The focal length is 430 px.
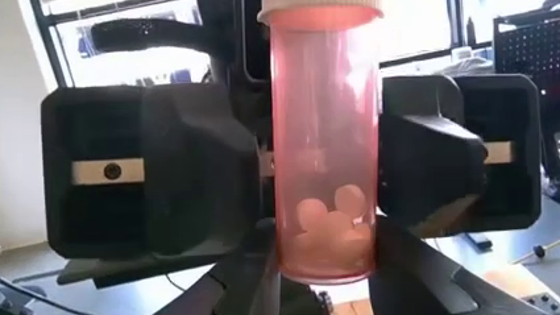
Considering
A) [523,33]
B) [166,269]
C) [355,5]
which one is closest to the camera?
[355,5]

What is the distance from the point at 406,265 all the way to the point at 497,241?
254.3 centimetres

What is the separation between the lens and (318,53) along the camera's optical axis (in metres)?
0.092

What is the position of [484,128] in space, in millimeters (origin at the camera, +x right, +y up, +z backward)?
(73, 10, -151)

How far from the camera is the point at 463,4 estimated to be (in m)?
3.365

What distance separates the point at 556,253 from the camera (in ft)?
6.876

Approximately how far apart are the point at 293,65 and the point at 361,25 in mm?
17

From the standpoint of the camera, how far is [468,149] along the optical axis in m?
0.095

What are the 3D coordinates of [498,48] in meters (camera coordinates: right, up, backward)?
(1.020, 0.510, -1.976)

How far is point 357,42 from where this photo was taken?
3.64 inches

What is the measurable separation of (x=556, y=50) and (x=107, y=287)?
2130mm

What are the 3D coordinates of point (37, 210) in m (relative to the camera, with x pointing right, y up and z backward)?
(-1.943, -0.422, -3.421)

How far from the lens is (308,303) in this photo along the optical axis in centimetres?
55.2

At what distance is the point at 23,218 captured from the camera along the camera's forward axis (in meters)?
3.424

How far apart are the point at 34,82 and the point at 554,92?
339.5cm

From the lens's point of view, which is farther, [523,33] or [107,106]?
[523,33]

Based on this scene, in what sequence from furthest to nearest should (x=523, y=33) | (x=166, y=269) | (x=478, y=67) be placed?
1. (x=478, y=67)
2. (x=523, y=33)
3. (x=166, y=269)

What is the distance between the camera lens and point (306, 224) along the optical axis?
0.320ft

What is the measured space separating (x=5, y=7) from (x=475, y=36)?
3.534 meters

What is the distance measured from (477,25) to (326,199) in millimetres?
3814

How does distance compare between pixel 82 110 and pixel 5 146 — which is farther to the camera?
pixel 5 146

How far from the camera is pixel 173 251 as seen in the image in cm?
12.9

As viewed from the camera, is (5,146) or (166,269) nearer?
(166,269)
